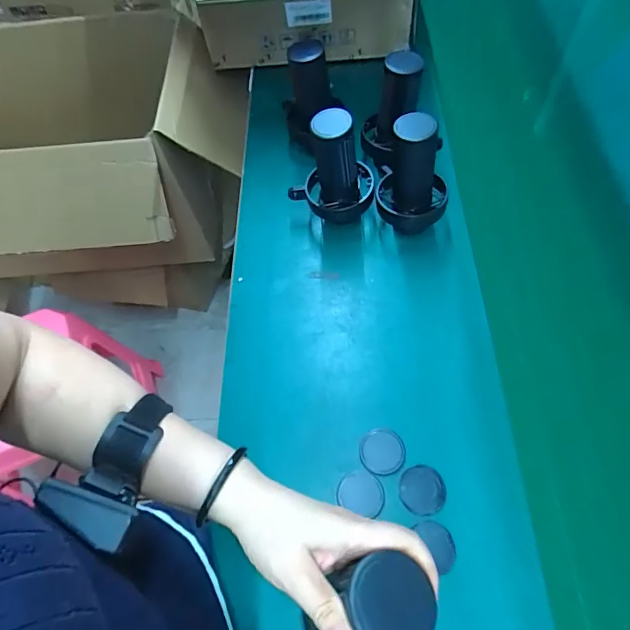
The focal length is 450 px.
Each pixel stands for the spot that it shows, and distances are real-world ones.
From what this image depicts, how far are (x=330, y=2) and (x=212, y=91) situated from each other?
288 mm

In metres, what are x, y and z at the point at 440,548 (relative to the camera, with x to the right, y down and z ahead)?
(0.131, 0.244, 0.468)

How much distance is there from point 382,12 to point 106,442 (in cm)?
87.4

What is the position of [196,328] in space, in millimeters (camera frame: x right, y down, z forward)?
(-396, 44, 1495)

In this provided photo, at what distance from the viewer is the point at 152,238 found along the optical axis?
0.859 metres

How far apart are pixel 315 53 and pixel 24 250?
64.6 centimetres

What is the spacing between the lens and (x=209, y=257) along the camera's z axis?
110.1cm

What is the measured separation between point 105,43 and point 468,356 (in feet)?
3.815

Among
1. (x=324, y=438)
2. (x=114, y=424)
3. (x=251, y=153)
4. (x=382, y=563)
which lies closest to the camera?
(x=382, y=563)

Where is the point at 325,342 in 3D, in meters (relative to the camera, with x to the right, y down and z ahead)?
(0.014, 0.037, 0.597)

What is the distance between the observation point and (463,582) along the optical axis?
455mm

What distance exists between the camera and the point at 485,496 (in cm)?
48.9

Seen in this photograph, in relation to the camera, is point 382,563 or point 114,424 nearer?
point 382,563

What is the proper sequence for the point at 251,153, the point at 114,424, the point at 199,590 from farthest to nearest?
the point at 251,153, the point at 199,590, the point at 114,424

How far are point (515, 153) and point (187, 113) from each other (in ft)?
5.778

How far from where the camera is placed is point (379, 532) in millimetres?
287

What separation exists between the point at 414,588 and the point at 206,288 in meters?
1.242

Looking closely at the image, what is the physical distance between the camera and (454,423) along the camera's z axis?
52.2 cm

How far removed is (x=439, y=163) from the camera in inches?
28.53

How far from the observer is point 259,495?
0.305 metres

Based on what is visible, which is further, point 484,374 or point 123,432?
point 484,374

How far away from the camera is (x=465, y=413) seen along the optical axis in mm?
523

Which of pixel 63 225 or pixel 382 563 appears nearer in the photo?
pixel 382 563
